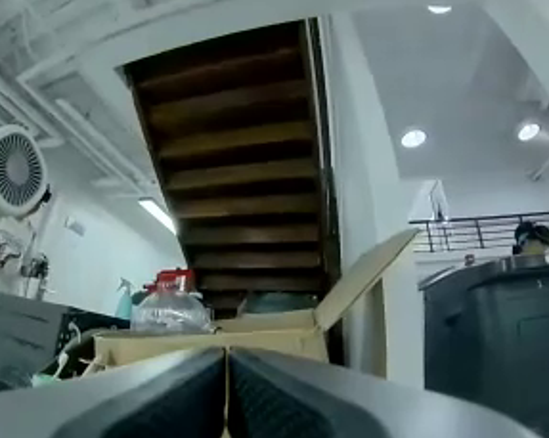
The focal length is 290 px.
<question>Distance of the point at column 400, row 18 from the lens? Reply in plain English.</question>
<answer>8.7 ft, roughly.</answer>
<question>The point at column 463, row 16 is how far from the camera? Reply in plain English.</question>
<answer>About 8.4 ft from the camera.</answer>
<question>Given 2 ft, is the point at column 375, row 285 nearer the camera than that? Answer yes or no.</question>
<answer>no</answer>
